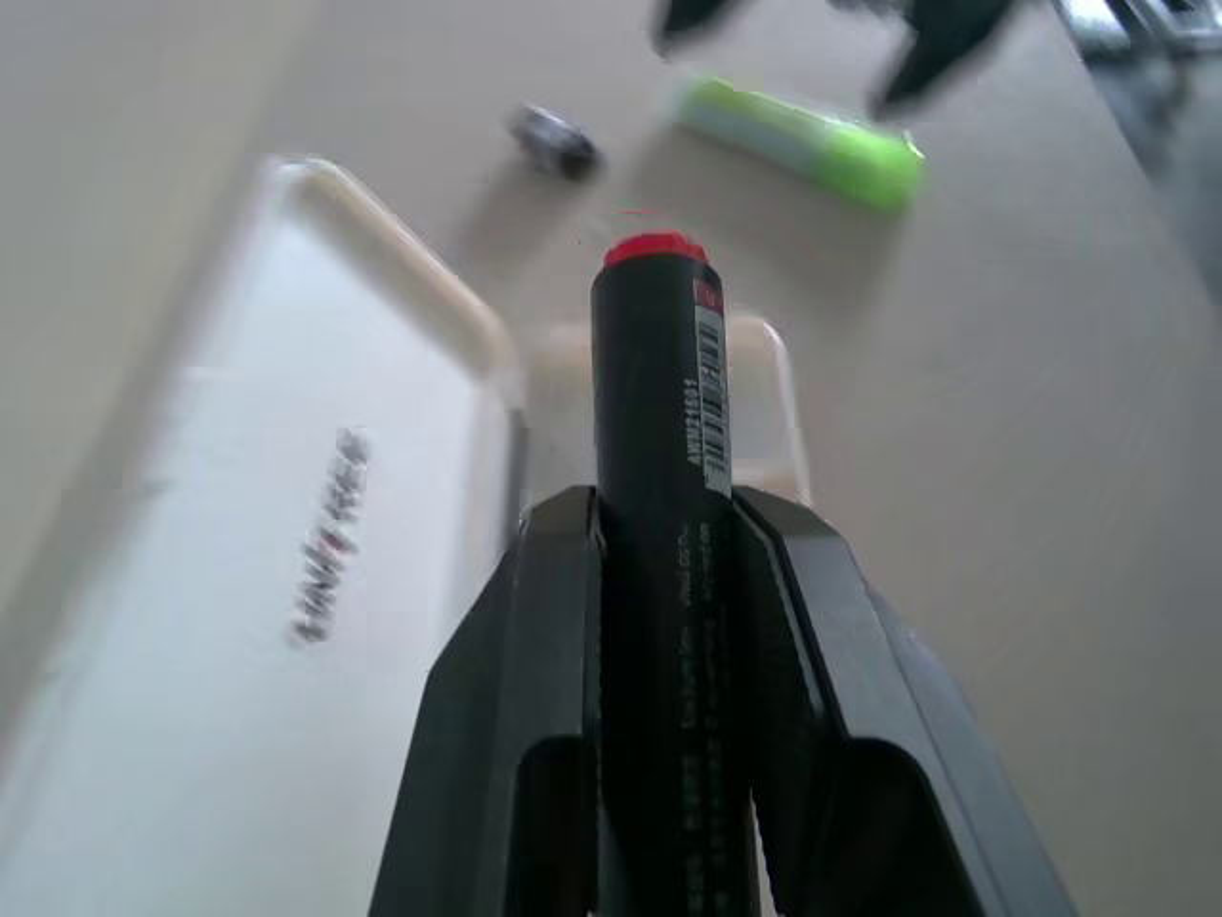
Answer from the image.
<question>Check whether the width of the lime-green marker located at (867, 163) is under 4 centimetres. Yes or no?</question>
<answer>Yes</answer>
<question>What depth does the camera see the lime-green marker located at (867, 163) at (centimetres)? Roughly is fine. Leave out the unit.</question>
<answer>31</answer>
